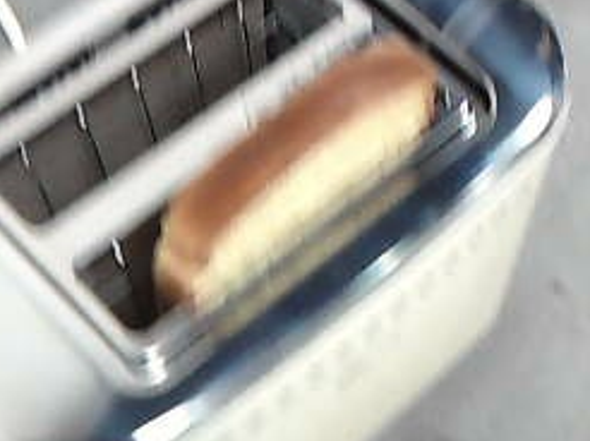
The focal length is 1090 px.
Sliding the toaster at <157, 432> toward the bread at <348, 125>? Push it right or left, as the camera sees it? Right.
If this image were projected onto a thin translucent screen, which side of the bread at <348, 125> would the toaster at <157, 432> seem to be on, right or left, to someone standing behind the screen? Right.
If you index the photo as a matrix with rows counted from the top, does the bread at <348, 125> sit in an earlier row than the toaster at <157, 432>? Yes.
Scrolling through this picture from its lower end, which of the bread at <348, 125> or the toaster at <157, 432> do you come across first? The toaster.
